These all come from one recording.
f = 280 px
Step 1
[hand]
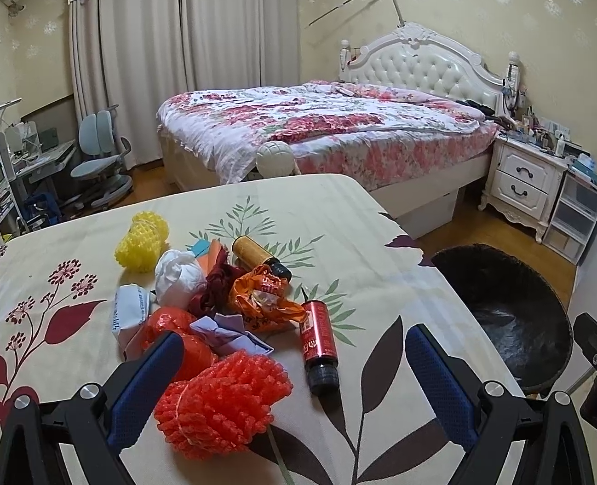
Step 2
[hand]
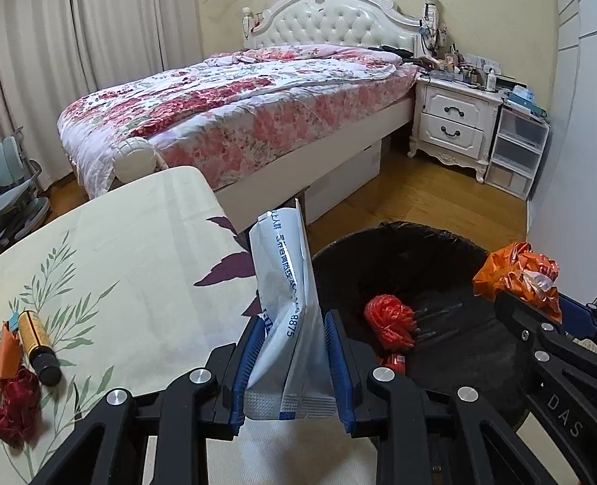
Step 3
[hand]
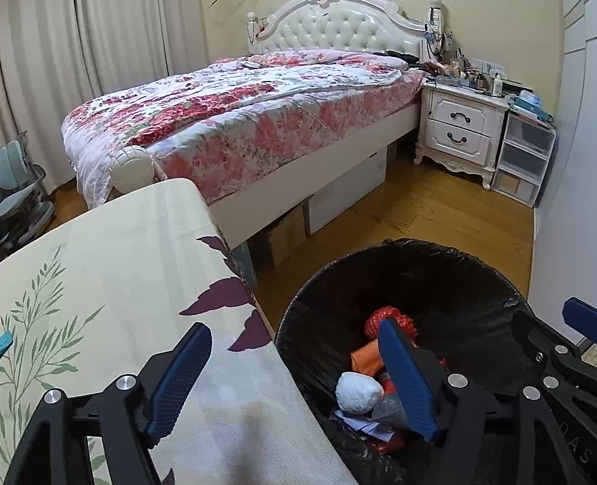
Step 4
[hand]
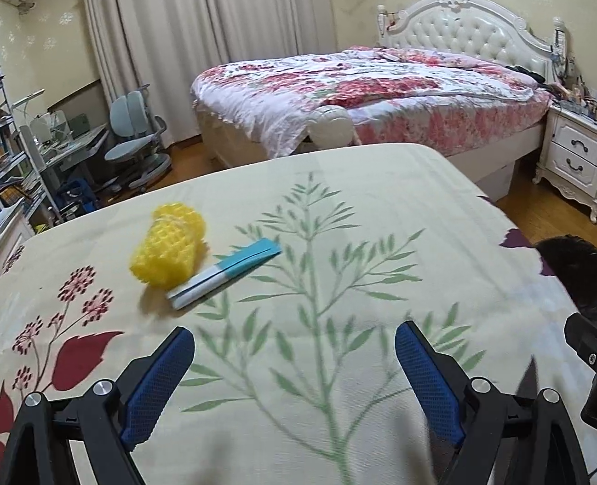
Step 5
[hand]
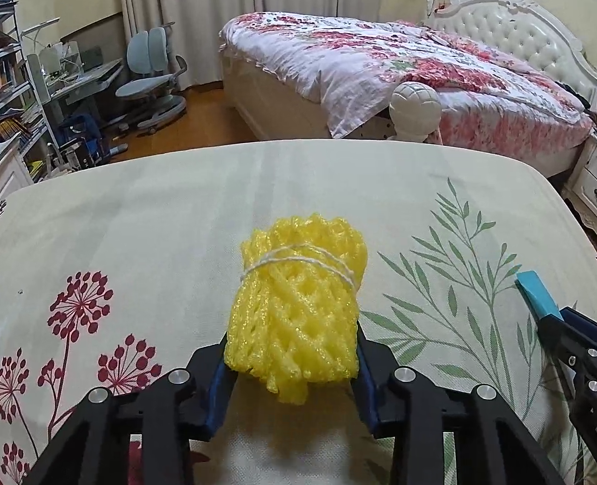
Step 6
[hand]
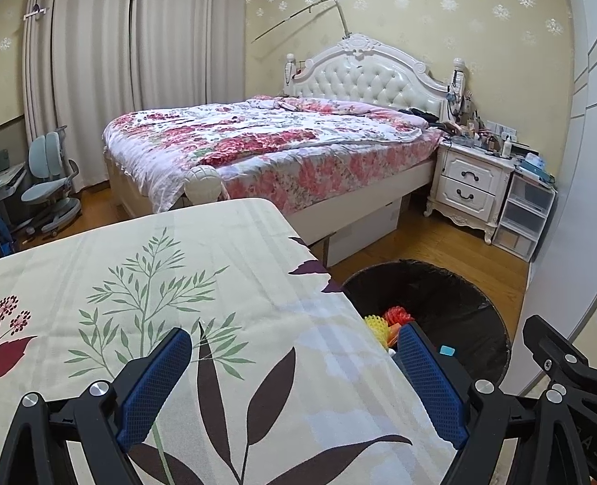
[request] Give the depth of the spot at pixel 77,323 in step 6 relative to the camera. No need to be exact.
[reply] approximately 23 centimeters
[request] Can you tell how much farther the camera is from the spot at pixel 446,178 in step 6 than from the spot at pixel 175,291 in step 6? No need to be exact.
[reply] approximately 140 centimeters
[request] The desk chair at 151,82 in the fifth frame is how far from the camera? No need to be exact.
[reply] approximately 162 centimeters
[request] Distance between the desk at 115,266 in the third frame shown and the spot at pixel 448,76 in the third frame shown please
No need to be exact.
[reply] approximately 195 centimeters
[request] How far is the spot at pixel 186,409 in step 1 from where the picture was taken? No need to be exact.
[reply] approximately 11 centimeters
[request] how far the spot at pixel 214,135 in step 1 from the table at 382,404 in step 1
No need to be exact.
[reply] approximately 91 centimeters
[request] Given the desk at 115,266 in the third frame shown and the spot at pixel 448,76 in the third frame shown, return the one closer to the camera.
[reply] the desk at 115,266 in the third frame shown
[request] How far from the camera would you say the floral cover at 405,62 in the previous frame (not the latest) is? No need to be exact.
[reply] approximately 49 centimeters
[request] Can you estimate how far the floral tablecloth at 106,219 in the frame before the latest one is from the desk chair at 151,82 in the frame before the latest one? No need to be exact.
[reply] approximately 206 centimeters
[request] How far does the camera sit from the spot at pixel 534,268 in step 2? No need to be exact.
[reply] approximately 12 centimeters
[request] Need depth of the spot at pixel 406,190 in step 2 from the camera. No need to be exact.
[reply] approximately 144 centimeters
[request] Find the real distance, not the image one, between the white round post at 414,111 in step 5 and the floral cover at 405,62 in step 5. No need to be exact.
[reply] approximately 20 centimeters
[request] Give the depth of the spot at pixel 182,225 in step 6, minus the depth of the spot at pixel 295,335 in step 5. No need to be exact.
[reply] 33 centimeters
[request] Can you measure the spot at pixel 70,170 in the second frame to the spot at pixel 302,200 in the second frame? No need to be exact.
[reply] approximately 242 centimeters
